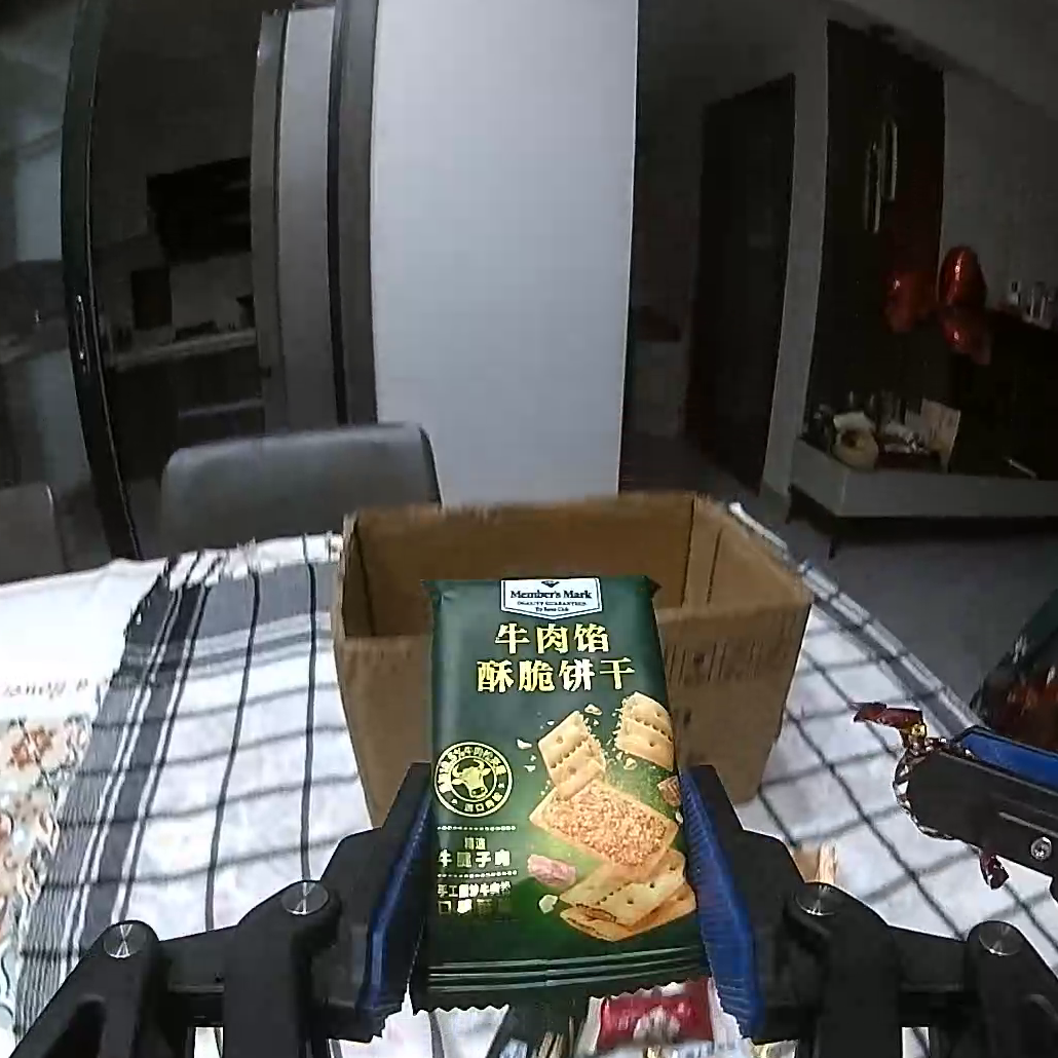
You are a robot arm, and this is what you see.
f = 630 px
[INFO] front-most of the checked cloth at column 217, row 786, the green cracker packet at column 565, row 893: green cracker packet
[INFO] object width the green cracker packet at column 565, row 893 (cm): 4.4
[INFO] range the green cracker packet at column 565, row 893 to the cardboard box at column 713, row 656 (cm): 21.7
